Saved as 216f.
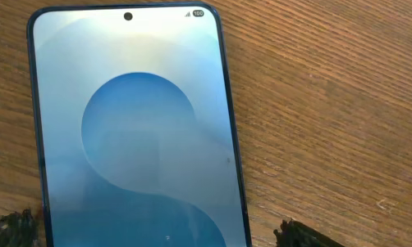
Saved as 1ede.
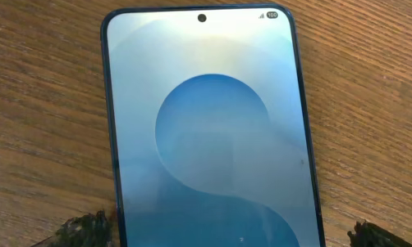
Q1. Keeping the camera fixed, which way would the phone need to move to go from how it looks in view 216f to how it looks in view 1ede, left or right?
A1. right

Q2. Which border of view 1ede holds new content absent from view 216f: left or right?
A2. left

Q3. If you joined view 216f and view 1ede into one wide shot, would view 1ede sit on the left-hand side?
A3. yes

